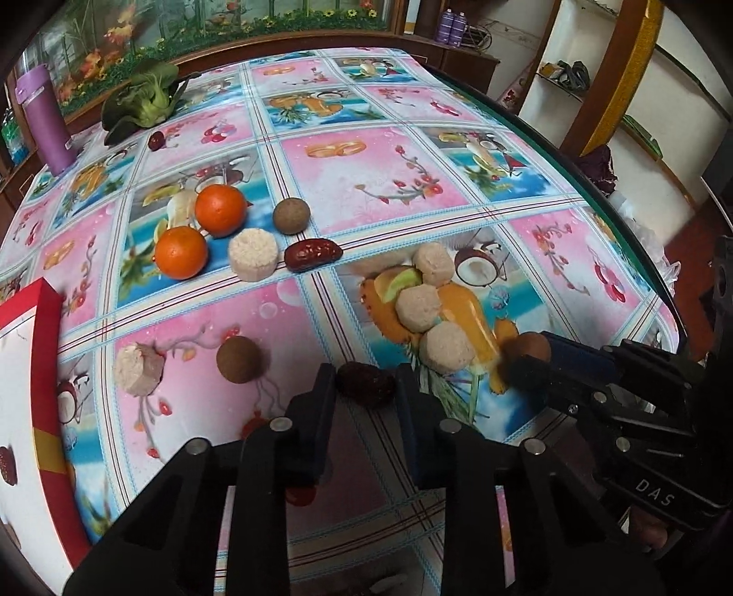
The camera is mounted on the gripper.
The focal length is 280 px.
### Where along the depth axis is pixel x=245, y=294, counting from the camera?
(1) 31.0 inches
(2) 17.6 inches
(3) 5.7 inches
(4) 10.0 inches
(3) 5.7 inches

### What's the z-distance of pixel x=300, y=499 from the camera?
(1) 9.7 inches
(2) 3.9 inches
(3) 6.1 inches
(2) 3.9 inches

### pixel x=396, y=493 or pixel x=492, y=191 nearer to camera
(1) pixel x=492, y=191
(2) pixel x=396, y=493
(2) pixel x=396, y=493

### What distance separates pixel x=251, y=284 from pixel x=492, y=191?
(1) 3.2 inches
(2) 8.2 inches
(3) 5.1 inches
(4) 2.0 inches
(2) 8.2 inches

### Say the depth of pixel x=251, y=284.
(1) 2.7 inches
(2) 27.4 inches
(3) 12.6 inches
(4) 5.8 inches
(4) 5.8 inches

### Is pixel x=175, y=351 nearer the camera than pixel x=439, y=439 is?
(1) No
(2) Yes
(1) No

